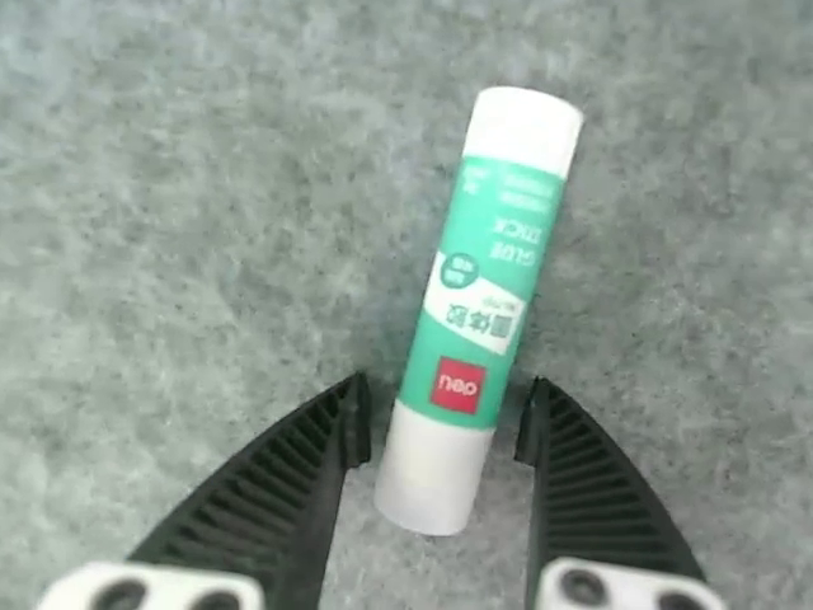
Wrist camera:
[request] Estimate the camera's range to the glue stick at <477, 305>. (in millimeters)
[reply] 106
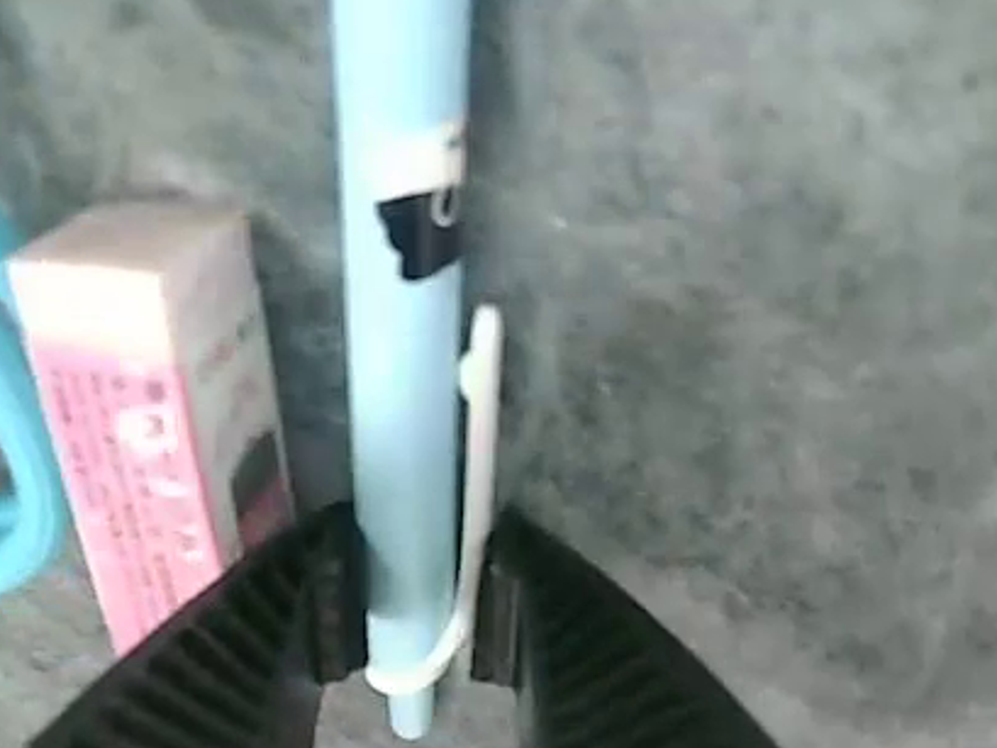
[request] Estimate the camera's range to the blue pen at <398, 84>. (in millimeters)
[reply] 84
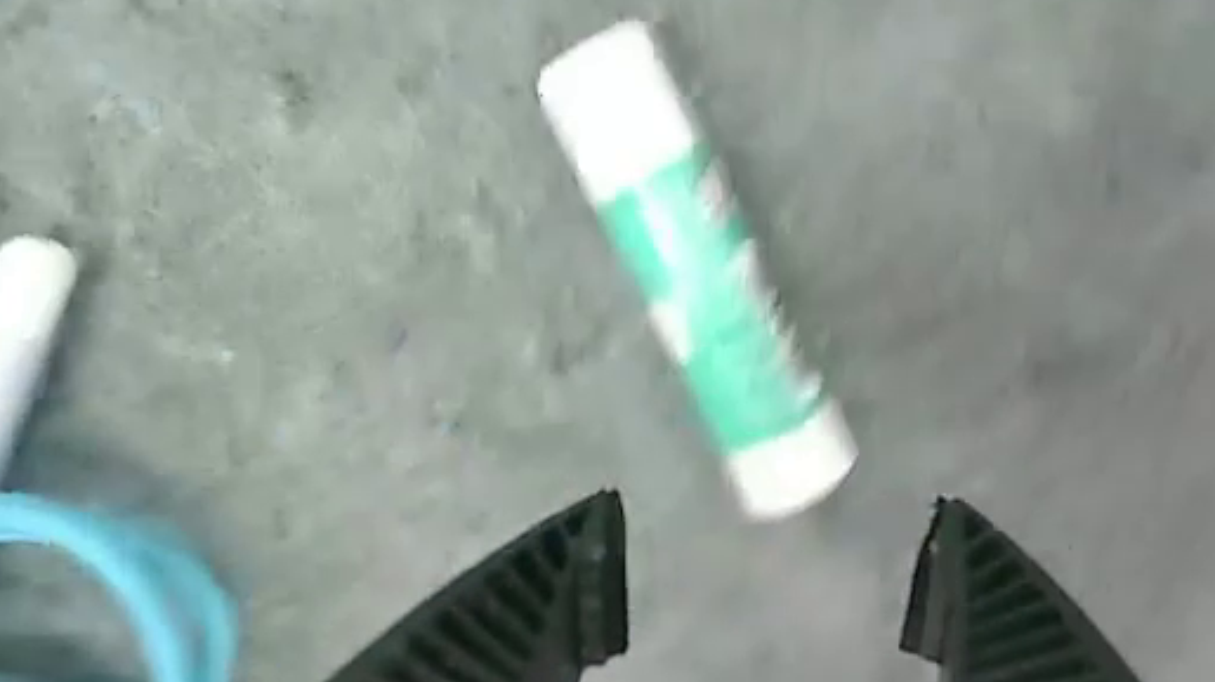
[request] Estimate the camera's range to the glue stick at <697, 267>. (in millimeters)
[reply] 177
